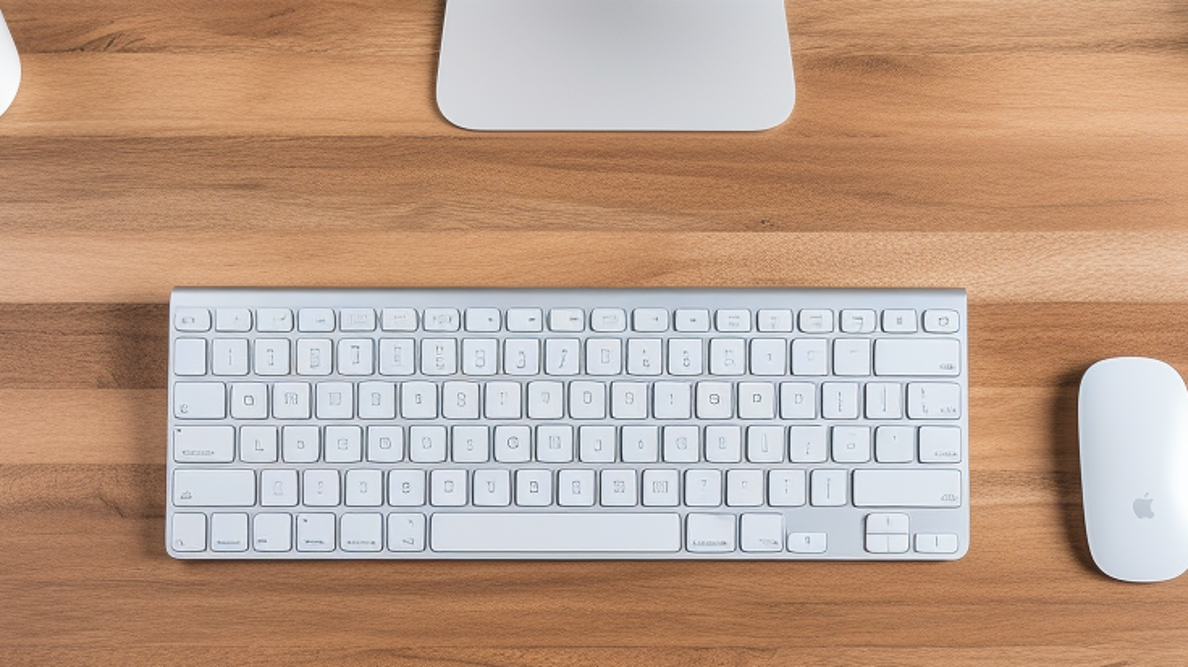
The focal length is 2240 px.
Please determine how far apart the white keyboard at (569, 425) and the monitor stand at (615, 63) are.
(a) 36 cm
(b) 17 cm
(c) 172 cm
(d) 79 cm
b
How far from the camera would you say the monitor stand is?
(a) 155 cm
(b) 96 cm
b
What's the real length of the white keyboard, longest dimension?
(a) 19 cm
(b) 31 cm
b
